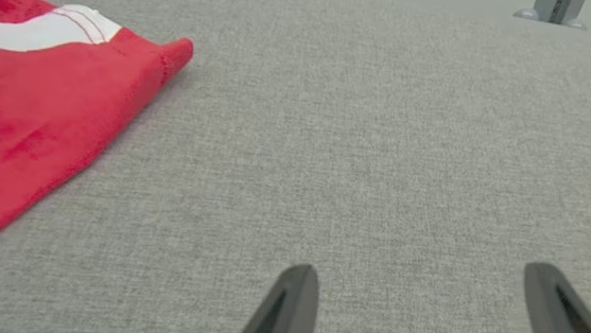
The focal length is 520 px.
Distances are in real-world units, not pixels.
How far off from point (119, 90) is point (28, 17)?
0.092 meters

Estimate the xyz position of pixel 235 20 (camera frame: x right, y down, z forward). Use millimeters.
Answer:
(-30, -80, 318)

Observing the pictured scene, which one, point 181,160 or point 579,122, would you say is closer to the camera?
point 181,160

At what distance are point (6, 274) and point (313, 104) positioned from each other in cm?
13.6

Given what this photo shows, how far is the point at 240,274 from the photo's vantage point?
181mm

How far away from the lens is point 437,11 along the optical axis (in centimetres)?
36.7

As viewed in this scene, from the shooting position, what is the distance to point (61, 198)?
0.675ft

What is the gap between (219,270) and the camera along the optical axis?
182 millimetres

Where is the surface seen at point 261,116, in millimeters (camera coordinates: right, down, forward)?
(-13, -22, 245)

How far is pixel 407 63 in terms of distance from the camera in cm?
29.3

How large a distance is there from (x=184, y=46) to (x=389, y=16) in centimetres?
14.9

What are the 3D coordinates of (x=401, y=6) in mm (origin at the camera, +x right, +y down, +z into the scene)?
(73, -109, 366)

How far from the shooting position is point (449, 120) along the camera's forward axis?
0.251 metres

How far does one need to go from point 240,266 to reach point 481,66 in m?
0.195

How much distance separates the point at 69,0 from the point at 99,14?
0.147 ft

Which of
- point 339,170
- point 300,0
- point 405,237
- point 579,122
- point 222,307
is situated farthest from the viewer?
point 300,0

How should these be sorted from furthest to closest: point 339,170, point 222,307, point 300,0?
point 300,0 → point 339,170 → point 222,307

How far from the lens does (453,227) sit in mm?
197

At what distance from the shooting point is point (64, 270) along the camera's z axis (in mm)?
183

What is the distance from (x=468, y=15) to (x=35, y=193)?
29.2cm

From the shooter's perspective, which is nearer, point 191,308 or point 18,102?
point 191,308

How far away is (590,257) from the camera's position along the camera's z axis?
0.185 metres

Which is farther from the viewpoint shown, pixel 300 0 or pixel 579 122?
pixel 300 0
